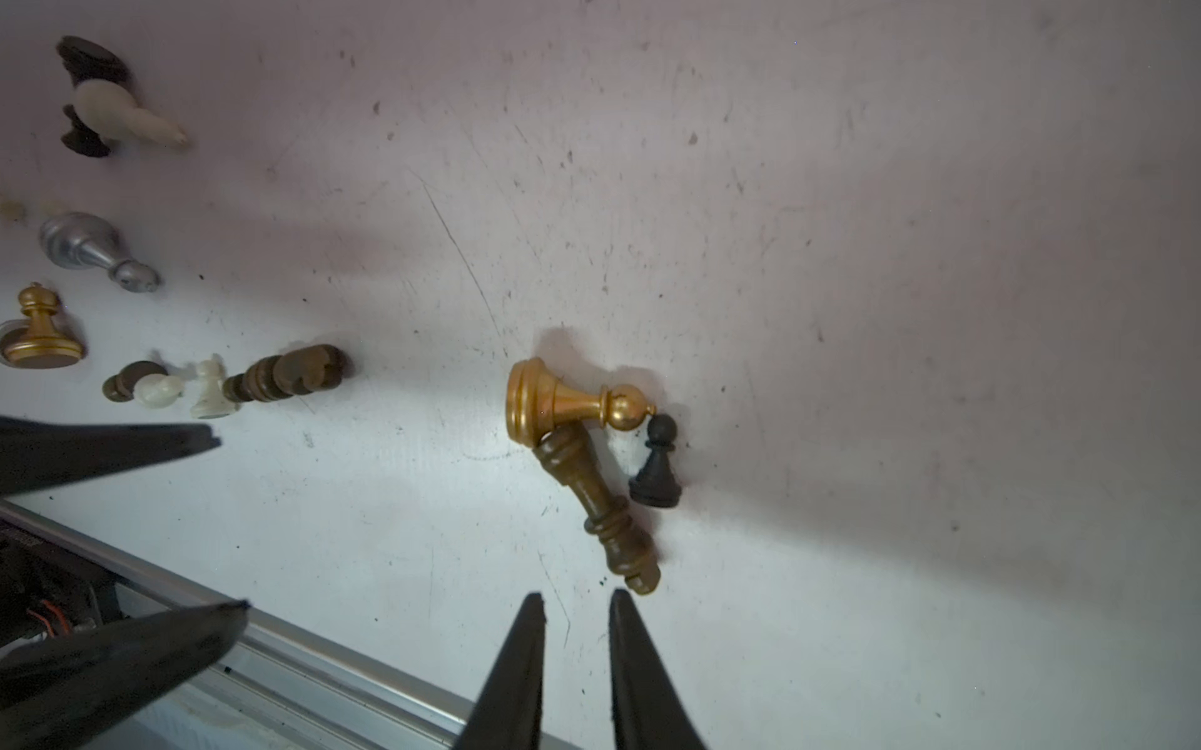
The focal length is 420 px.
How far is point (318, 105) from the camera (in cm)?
14.8
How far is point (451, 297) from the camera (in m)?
0.15
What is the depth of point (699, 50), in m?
0.11
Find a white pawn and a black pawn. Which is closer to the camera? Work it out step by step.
White pawn: at (210, 407), depth ≈ 18.7 cm
Black pawn: at (652, 488), depth ≈ 12.5 cm
Compare the depths: 12.5 < 18.7
Closer: black pawn
